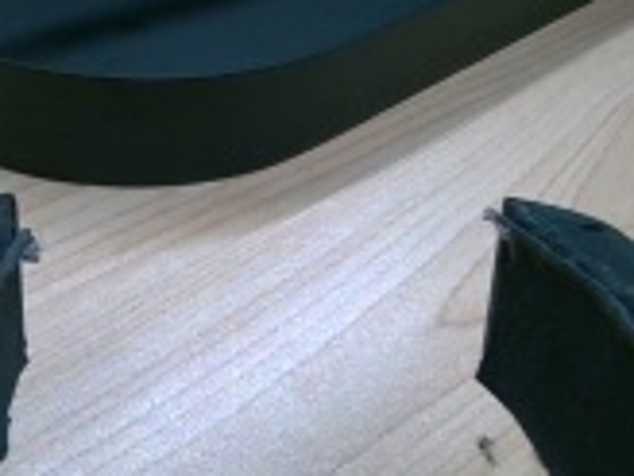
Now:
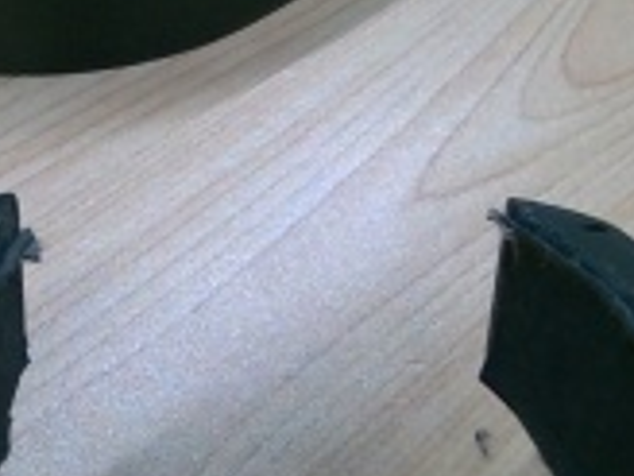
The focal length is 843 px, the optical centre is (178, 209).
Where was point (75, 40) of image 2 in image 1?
[143, 159]
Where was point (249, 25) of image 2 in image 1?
[294, 157]
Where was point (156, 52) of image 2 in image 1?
[212, 174]
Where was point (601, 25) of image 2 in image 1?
[605, 182]
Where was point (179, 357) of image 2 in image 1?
[225, 451]
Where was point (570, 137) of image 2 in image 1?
hidden
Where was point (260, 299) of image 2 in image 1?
[299, 405]
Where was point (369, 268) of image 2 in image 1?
[396, 385]
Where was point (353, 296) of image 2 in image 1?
[382, 408]
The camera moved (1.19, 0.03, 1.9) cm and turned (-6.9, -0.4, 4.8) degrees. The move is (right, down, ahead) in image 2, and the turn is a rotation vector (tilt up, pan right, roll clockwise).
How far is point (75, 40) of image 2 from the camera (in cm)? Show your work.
In image 1: (143, 159)
Lens distortion: small
With the camera's turn undone = (143, 159) rotated by (6.9, 0.4, -4.8) degrees = (140, 59)
Shift in x = 140 − 75 = 65 px
Pixels from centre = 140 − 178 = -38 px
Depth = (focal length × move right − pixels from centre × move ahead) / shift = (843 × 1.19 − (-38) × 1.9) / 65 = (1003.17 − (-72.2)) / 65 = 1075.37 / 65 = 16.5 cm
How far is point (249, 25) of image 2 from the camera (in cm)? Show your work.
In image 1: (294, 157)
Lens distortion: small
With the camera's turn undone = (294, 157) rotated by (6.9, 0.4, -4.8) degrees = (293, 44)
Shift in x = 293 − 249 = 44 px
Pixels from centre = 293 − 178 = 115 px
Depth = (focal length × move right − pixels from centre × move ahead) / shift = (843 × 1.19 − 115 × 1.9) / 44 = (1003.17 − 218.5) / 44 = 784.67 / 44 = 17.8 cm
